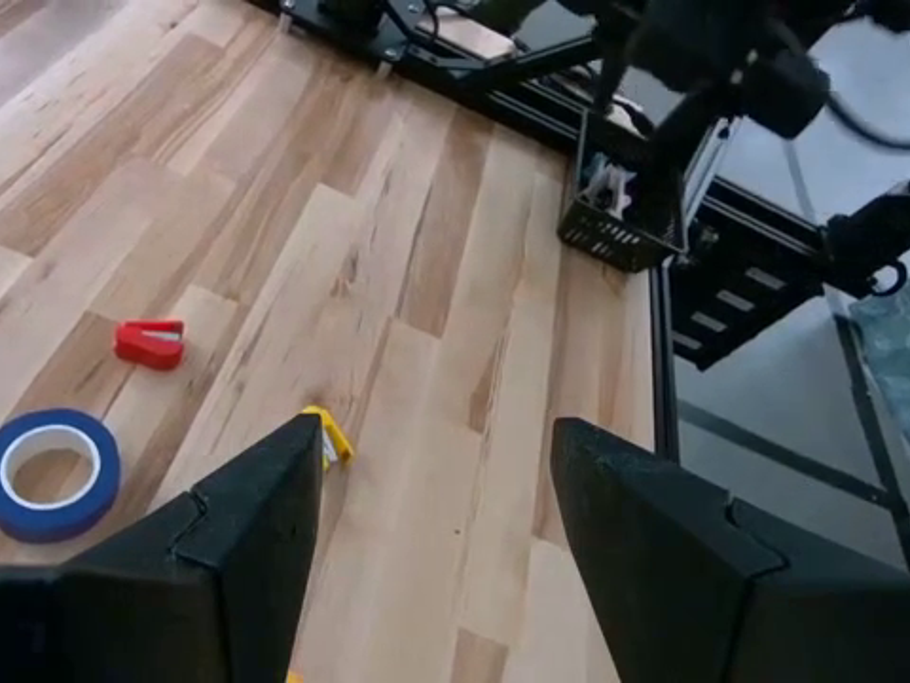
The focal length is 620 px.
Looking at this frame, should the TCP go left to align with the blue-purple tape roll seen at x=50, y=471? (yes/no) Yes.
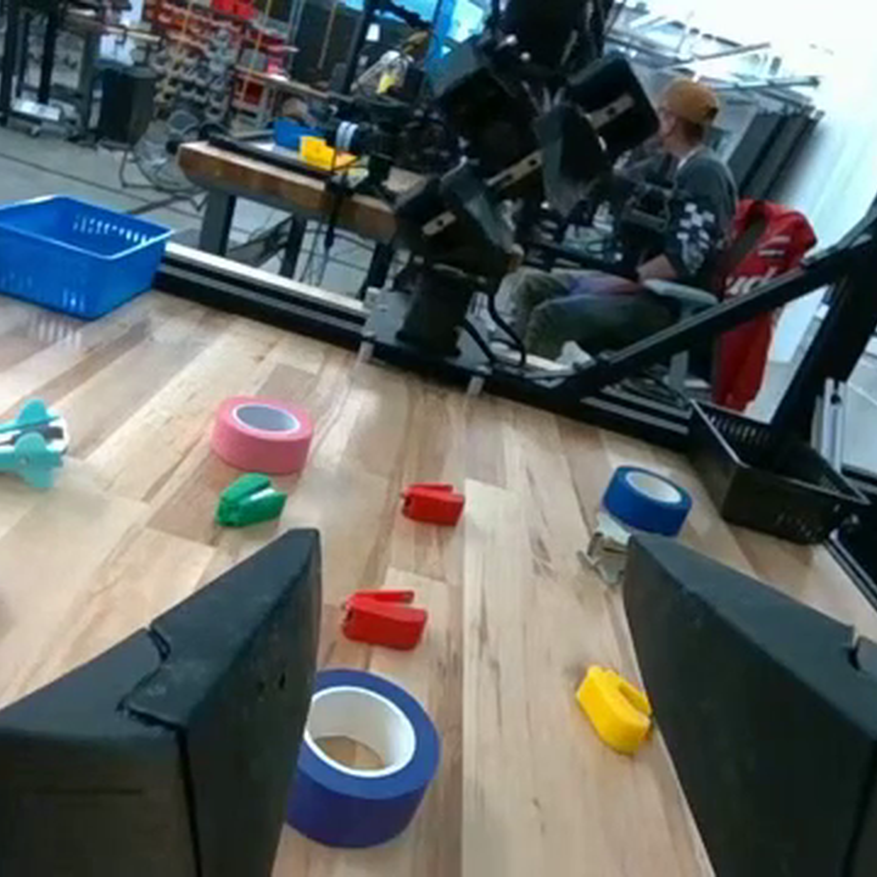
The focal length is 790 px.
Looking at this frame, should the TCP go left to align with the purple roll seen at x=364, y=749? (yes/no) Yes.
